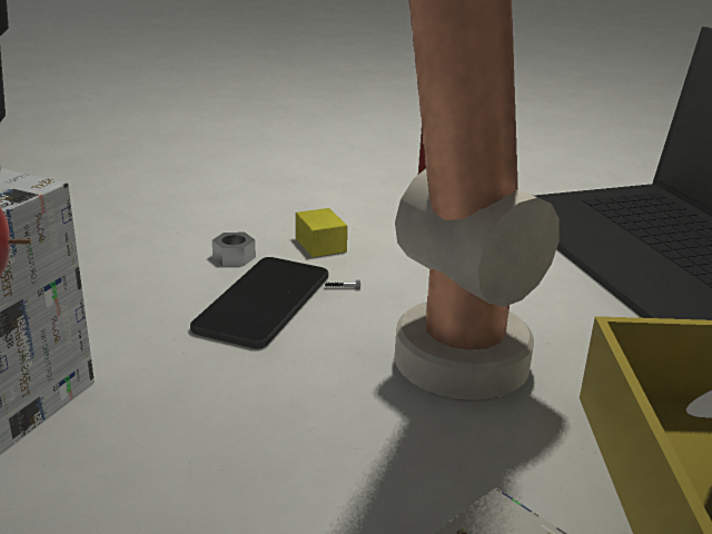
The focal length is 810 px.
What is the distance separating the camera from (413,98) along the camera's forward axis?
144.0 cm

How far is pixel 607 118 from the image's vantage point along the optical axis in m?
1.368

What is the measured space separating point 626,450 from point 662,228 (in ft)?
1.498

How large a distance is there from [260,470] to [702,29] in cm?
76.5

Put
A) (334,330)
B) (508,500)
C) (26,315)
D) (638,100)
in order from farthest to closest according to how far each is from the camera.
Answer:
1. (638,100)
2. (334,330)
3. (26,315)
4. (508,500)

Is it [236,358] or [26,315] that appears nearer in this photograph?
[26,315]

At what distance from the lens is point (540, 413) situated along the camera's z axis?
24.63 inches

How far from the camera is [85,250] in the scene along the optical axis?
0.850 meters

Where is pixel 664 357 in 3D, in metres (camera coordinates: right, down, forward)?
(0.235, 0.069, 0.619)

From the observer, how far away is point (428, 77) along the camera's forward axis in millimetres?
538

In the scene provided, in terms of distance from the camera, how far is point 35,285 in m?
0.557

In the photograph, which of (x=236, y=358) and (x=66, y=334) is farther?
(x=236, y=358)

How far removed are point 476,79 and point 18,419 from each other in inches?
15.41

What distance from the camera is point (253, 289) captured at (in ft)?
2.526

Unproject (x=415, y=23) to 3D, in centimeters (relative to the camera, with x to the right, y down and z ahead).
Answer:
(3.8, -15.7, 52.6)

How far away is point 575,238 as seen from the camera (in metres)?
0.892

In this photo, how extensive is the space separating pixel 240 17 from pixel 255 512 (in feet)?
5.848
